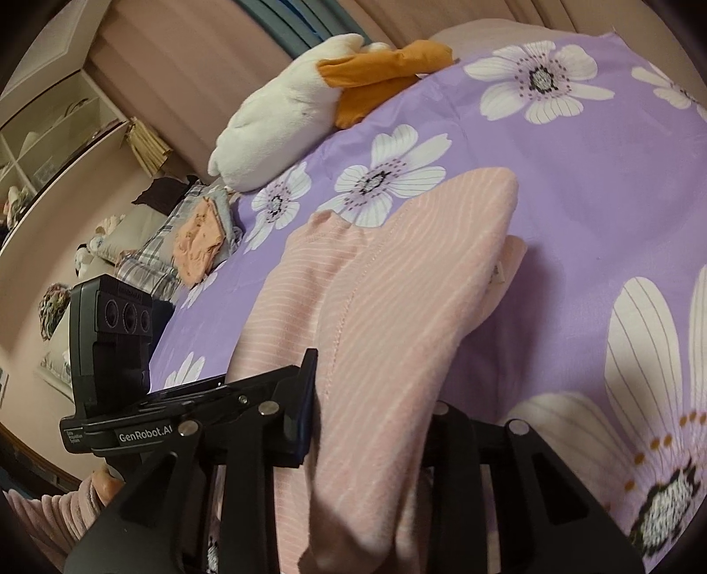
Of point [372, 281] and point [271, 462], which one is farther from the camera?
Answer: point [372, 281]
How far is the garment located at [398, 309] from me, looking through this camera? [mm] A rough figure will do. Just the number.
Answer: 94
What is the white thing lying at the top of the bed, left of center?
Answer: A white plush toy with orange parts
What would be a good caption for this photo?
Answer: Handling laundry on a flowery bed with robotic grippers.
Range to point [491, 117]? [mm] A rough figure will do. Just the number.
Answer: 293
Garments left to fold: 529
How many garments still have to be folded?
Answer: There are 529 garments left to fold.
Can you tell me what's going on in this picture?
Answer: Black grippers are holding up a pale pink striped piece of clothing over a bed with a purple floral cover, with a plush toy and other fabric items in the background.
